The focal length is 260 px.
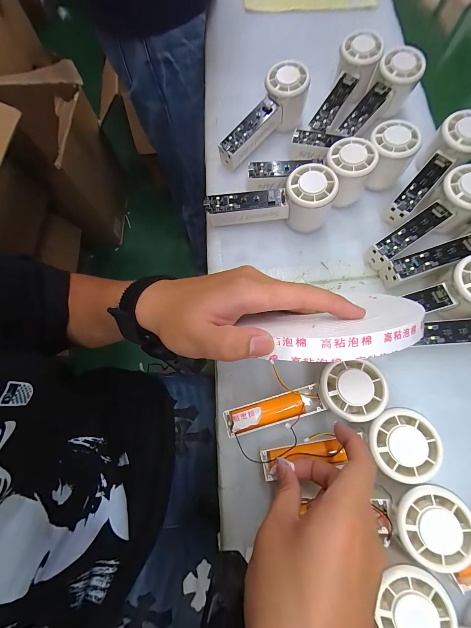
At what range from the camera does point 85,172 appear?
3.452ft

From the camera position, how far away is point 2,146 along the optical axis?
0.509 m

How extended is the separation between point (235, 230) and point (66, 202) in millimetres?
764

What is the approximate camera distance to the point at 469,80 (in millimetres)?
1379

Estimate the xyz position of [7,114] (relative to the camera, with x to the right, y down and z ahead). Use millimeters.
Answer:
(-444, -389, 502)

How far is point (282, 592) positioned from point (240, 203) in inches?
13.19

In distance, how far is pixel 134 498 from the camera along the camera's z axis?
14.62 inches

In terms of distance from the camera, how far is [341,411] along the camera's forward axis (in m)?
0.227

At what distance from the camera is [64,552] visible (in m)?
0.250

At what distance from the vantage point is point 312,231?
337mm

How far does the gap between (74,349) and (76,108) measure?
981 millimetres

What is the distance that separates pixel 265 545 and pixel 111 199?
4.381 ft

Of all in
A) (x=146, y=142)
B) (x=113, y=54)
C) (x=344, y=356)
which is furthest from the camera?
(x=146, y=142)

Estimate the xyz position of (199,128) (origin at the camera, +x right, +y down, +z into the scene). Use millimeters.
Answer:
(-76, -385, 536)

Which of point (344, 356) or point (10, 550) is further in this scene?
point (10, 550)

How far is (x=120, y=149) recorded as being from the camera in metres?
1.032

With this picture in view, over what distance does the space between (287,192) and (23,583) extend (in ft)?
1.411

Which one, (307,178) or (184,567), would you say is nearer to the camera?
(307,178)

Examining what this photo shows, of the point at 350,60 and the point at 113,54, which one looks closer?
the point at 350,60

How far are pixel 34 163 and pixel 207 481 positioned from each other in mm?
890

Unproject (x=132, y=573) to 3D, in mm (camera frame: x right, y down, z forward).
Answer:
(-144, 361, 359)

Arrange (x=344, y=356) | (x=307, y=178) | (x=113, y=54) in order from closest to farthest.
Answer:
(x=344, y=356), (x=307, y=178), (x=113, y=54)

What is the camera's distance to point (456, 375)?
11.30 inches
